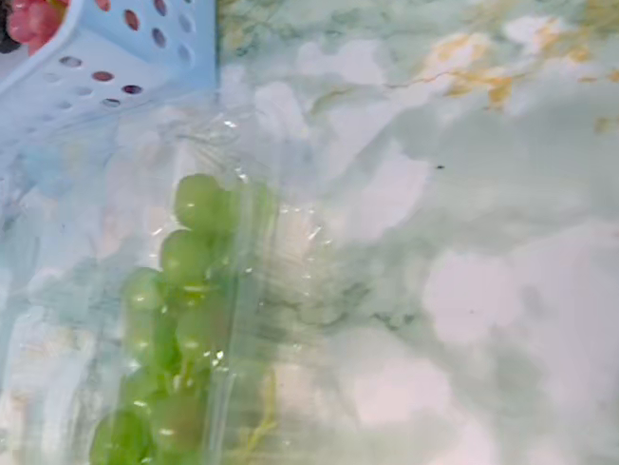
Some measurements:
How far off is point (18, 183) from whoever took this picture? ~32 centimeters.
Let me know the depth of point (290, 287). ~23 centimeters.
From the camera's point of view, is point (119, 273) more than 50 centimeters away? No.
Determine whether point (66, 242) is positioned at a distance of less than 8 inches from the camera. No.
